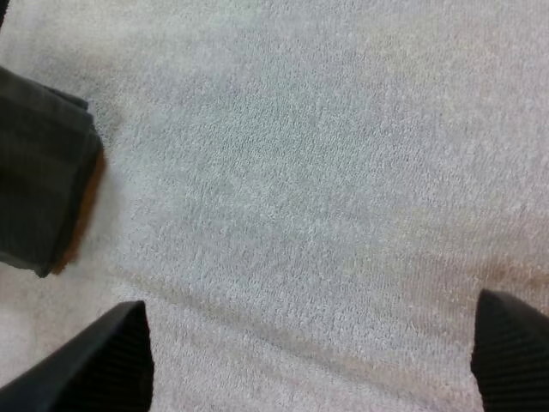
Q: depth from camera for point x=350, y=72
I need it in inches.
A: 15.8 in.
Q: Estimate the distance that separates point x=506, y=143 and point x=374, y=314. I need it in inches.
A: 5.5 in.
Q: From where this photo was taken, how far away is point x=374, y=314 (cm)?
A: 35.0 cm.
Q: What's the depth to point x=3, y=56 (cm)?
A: 61.3 cm.
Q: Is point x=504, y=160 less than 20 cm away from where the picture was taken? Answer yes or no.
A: No.
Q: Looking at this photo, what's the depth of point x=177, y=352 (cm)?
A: 41.5 cm.
